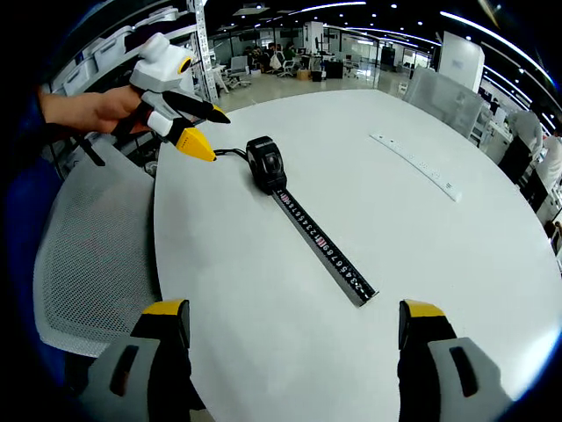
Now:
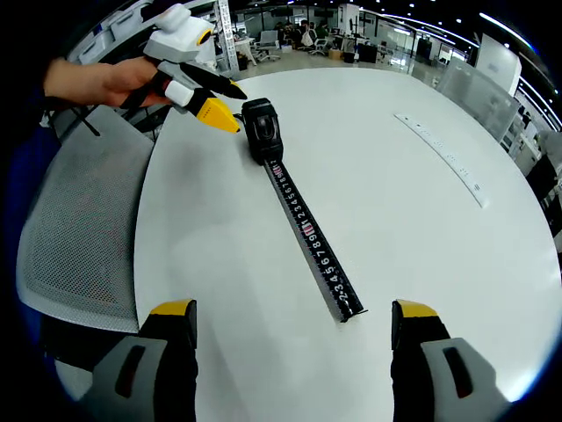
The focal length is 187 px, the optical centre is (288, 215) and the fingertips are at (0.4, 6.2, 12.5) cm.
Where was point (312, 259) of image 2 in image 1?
[329, 264]
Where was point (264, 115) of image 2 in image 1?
[271, 152]
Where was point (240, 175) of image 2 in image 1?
[252, 204]
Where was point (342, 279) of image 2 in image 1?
[355, 273]
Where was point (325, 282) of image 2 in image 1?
[343, 278]
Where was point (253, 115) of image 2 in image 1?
[261, 153]
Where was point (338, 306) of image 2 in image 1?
[357, 294]
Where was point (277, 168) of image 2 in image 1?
[285, 196]
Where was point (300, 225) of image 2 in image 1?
[314, 239]
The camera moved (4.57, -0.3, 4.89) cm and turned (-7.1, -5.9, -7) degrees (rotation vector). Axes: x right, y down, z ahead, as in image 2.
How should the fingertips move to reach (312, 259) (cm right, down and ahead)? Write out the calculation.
In image 1: (329, 264)
Lens distortion: small
Without the rotation = (329, 264) rotated by (7.1, 5.9, 7) degrees = (343, 247)
Parallax in x = 343 − 312 = 31 px
Pixels from centre = 343 − 288 = 55 px
Depth = (focal length × move right − pixels from centre × move ahead) ÷ parallax = (187 × 4.57 − 55 × 4.89) ÷ 31 = (854.59 − 268.95) ÷ 31 = 585.64 ÷ 31 = 18.9 cm
Right of the camera ≈ 2.4 cm
Down from the camera ≈ 4.6 cm
Offset = (right, down, depth) − fingertips = (2.4, 4.6, 18.9) − (0.4, 6.2, 12.5) = (2.0, -1.6, 6.4) cm
Between the fingers? no
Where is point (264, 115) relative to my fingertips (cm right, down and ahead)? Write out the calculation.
In image 1: (271, 152)
Lens distortion: large, but it mostly cancels out here
Without the rotation = (271, 152) rotated by (7.1, 5.9, 7) degrees = (300, 125)
Parallax in x = 300 − 264 = 36 px
Pixels from centre = 300 − 288 = 12 px
Depth = (focal length × move right − pixels from centre × move ahead) ÷ parallax = (187 × 4.57 − 12 × 4.89) ÷ 36 = (854.59 − 58.68) ÷ 36 = 795.91 ÷ 36 = 22.1 cm
Right of the camera ≈ -3.1 cm
Down from the camera ≈ -13.2 cm
Offset = (right, down, depth) − fingertips = (-3.1, -13.2, 22.1) − (0.4, 6.2, 12.5) = (-3.5, -19.4, 9.6) cm
Between the fingers? no
